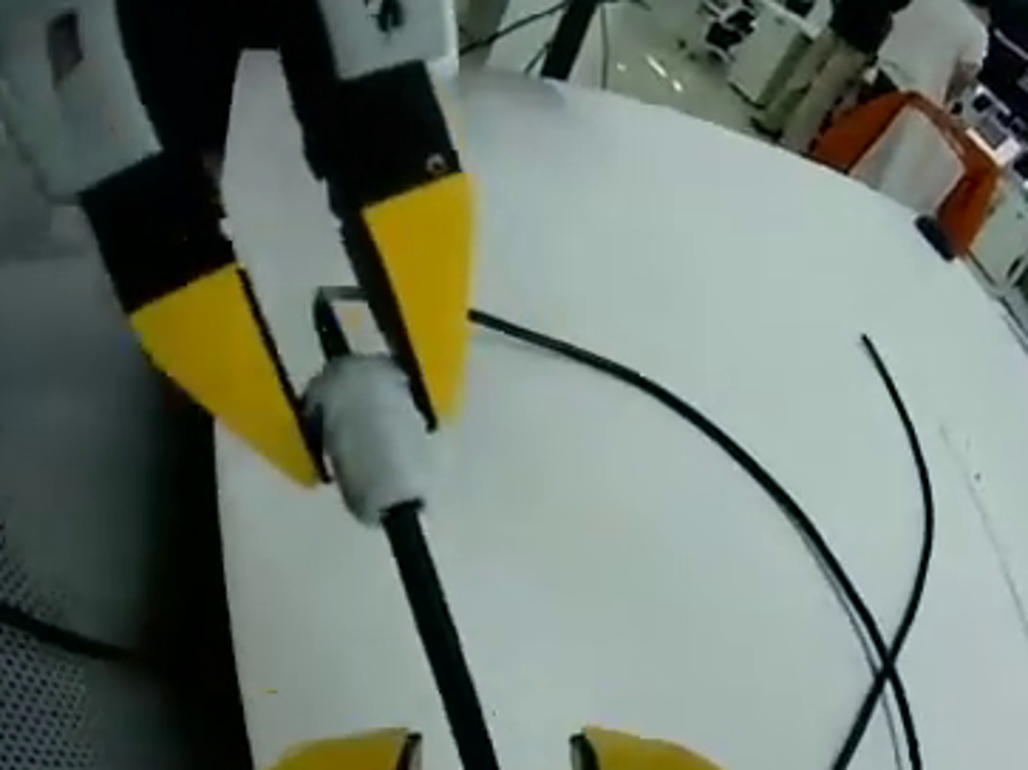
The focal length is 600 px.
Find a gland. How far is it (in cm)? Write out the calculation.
Pixel: (363, 426)
Edge pixels: (321, 458), (418, 410)
Span in the image = sqrt((418 - 321)**2 + (458 - 410)**2) = 108 px
Real span ~ 2.0 cm
Depth = focal length * real span / span in the image = 600 * 2.0 / 108 = 11.1 cm
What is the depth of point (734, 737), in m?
0.234
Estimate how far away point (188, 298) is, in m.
0.084
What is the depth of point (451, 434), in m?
0.265
